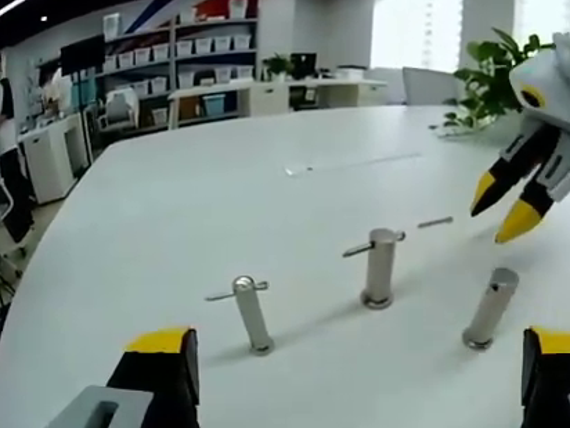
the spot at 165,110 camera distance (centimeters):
454.8
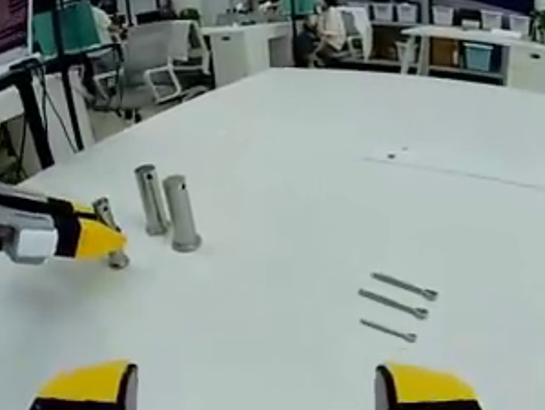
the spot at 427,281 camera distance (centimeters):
27.2
